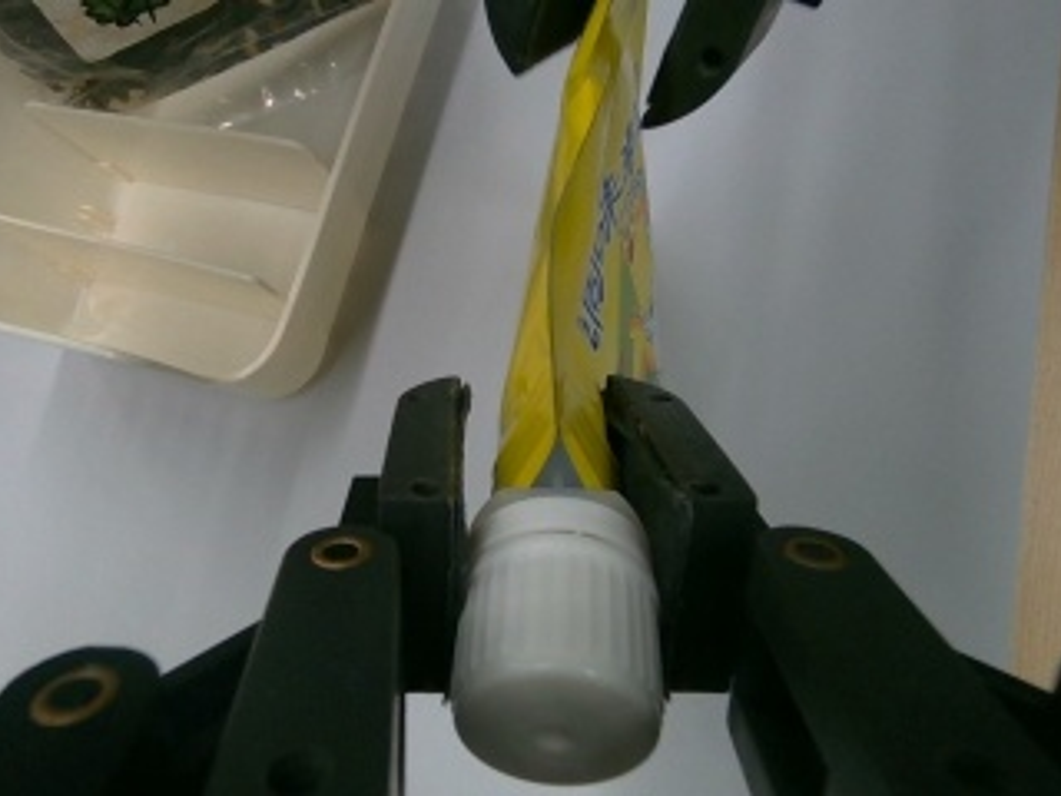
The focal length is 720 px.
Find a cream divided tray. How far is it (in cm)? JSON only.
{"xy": [77, 243], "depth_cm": 25.8}
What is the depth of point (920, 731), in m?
0.050
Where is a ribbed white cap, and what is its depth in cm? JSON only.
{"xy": [558, 668], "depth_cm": 6.8}
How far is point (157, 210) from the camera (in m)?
0.317
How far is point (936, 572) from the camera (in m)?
0.225
